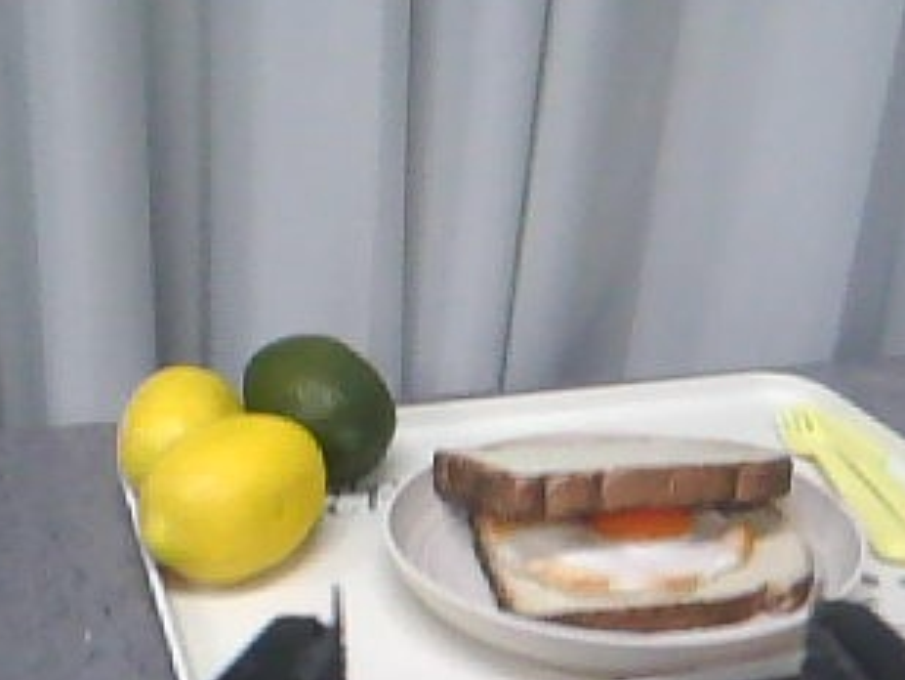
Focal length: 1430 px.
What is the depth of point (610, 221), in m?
0.815
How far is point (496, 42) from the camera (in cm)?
72.8
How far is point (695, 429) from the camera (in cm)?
75.1
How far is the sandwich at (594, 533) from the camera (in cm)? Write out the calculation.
Actual size ≈ 13.8 cm
Edge pixels: (473, 533), (801, 533)
Size in the image = 801 - 473 = 328 px
Distance from the camera = focal length × actual size / size in the image = 1430 × 13.8 / 328 = 60.2 cm
